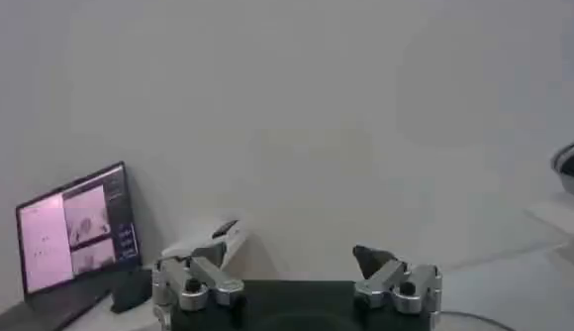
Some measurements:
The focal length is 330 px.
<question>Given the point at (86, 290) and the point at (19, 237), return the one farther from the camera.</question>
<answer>The point at (19, 237).</answer>
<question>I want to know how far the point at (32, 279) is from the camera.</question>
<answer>82.4cm.</answer>
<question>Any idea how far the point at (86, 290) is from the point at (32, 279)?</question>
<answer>30.3cm.</answer>
